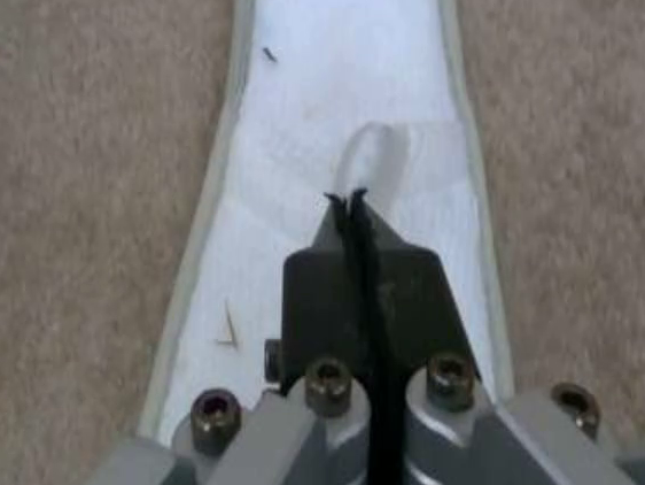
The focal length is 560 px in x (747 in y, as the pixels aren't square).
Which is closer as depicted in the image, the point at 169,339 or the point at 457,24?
the point at 169,339

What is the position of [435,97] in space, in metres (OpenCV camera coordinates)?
(0.042, -0.041, 0.210)

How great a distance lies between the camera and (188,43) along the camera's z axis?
21.1 cm

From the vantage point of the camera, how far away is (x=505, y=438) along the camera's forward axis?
3.12 inches

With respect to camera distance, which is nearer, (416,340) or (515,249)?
(416,340)

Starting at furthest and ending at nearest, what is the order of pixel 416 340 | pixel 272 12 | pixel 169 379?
pixel 272 12 → pixel 169 379 → pixel 416 340

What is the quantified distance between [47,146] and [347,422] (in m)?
0.151

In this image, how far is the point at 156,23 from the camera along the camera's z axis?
0.693 ft

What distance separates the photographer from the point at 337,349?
4.08 inches

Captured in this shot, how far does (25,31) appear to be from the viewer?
0.204 m

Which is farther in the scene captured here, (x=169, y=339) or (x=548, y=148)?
(x=548, y=148)

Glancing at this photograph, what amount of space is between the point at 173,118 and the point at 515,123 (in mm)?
131

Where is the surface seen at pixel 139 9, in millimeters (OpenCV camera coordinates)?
(-71, -68, 212)

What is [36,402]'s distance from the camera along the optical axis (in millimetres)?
168

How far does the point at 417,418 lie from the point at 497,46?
0.554 ft

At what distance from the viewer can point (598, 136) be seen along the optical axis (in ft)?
0.728

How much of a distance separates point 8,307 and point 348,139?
122 millimetres

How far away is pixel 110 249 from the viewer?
184 millimetres

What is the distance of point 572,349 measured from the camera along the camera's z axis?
19.4 centimetres

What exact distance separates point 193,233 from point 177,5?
0.242 ft

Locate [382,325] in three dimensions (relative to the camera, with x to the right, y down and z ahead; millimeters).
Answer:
(12, 12, 107)

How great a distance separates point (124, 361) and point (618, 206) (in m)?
0.183

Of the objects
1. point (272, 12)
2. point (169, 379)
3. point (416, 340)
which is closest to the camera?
point (416, 340)
